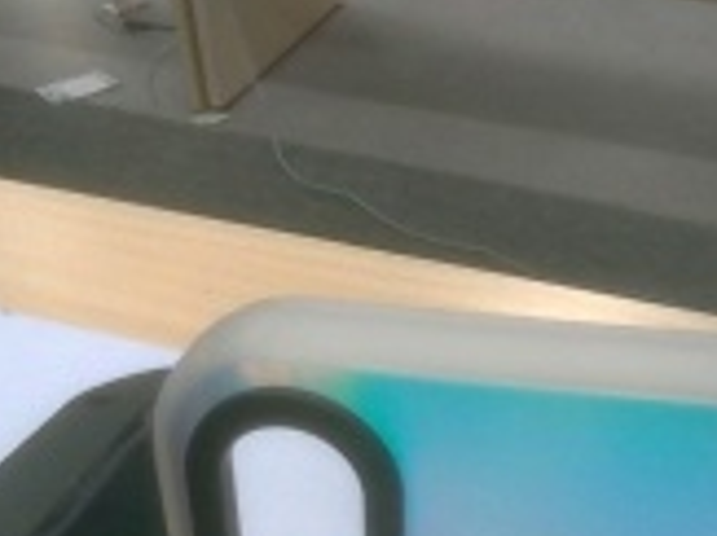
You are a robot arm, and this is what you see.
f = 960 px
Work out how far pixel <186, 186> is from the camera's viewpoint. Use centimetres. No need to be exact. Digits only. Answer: 161
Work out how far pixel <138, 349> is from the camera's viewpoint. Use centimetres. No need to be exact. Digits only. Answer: 33
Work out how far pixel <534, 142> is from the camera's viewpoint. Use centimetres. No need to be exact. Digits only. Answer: 169
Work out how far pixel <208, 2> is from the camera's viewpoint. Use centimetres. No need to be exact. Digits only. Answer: 171
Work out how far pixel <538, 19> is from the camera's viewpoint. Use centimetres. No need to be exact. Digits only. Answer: 212
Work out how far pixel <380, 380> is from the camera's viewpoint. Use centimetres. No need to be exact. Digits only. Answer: 7
